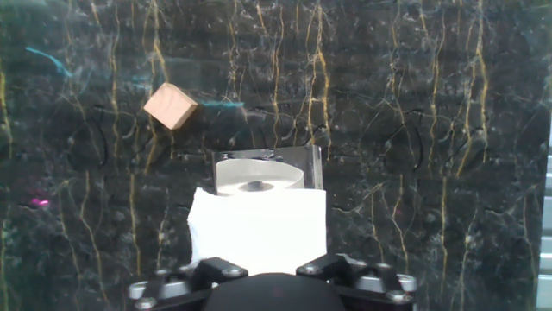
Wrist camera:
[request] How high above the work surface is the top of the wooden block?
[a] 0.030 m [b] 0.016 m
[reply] a
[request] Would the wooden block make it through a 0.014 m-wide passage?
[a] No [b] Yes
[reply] a
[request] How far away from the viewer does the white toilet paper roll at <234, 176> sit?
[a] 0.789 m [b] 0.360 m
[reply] b
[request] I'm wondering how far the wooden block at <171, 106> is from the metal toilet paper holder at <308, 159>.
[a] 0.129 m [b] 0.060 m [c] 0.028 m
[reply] a
